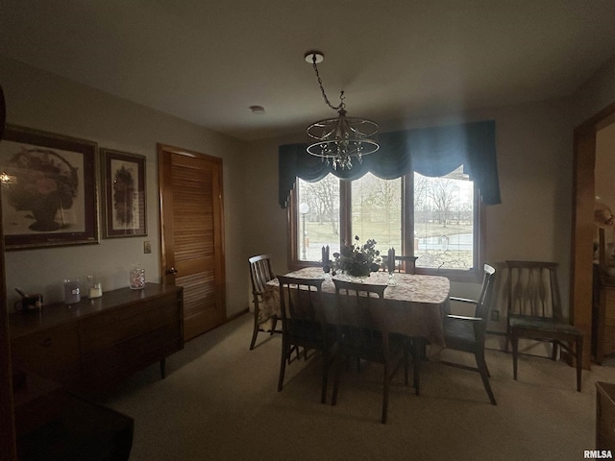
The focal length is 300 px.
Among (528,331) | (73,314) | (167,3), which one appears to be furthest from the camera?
(528,331)

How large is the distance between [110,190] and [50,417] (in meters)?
1.99

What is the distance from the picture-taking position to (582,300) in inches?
107

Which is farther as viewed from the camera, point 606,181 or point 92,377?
point 606,181

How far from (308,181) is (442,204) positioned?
1.66m

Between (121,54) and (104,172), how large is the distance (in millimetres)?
1045

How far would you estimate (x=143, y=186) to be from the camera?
2979mm

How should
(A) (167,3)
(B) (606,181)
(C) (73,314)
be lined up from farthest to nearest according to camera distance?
(B) (606,181) > (C) (73,314) > (A) (167,3)

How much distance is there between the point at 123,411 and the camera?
2.23 metres

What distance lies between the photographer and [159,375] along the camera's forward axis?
2.71 m

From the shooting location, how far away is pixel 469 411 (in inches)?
84.8

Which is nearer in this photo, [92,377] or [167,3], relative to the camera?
[167,3]

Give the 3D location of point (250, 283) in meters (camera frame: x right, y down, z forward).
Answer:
(-0.86, 0.80, 4.47)

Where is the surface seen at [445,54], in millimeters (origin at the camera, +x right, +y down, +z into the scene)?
(970, -1240, 2086)

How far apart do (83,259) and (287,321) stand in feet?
5.89

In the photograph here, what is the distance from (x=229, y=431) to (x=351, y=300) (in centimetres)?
123

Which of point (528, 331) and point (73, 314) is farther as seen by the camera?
point (528, 331)

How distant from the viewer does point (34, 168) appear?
218 centimetres

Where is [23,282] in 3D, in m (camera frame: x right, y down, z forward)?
(-2.04, 0.38, 2.13)

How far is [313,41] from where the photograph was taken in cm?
193

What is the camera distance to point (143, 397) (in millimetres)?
2395

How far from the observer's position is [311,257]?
4.08m

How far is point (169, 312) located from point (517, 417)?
2818 millimetres
